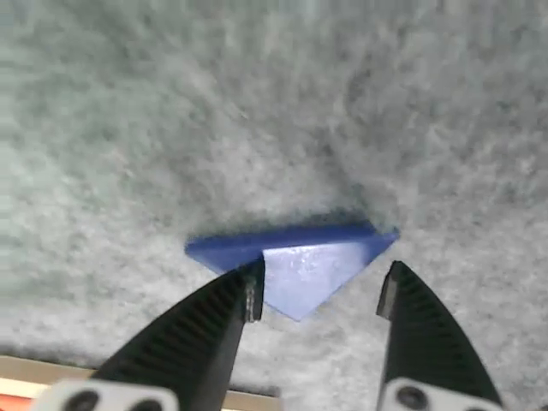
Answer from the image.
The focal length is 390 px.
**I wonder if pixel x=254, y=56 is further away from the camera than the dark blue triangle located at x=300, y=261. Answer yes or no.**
no

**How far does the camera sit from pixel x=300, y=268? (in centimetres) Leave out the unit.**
12.0

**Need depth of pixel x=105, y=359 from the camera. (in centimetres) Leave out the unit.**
15.0

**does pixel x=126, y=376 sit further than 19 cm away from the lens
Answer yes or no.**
no

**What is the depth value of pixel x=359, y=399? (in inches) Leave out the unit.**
6.8

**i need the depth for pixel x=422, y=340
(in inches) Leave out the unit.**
3.5

